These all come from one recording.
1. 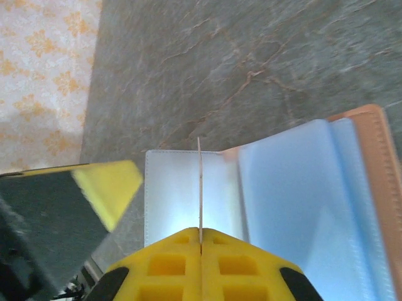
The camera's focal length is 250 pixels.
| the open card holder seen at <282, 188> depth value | 13.7cm |
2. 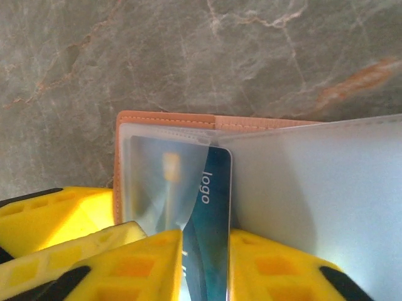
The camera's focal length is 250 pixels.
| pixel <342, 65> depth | 7.3cm |
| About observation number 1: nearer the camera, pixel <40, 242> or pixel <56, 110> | Pixel <40, 242> |
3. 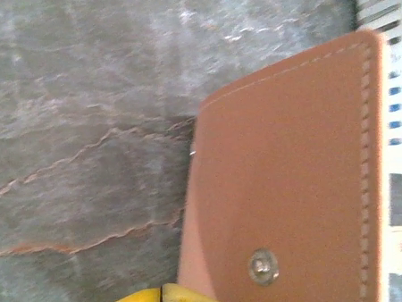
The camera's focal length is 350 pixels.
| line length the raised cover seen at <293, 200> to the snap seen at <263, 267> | 1.9cm |
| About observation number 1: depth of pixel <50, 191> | 11.0cm |
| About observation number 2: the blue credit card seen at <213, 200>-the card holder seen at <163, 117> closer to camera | The blue credit card |
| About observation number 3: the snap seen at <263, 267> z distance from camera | 8.9cm |
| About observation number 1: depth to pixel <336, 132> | 12.5cm |
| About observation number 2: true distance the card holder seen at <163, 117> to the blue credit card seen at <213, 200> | 4.7cm |
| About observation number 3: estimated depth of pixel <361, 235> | 7.0cm |
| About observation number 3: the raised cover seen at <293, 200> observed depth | 8.6cm |
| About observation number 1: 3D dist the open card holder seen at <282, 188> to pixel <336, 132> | 4.1cm |
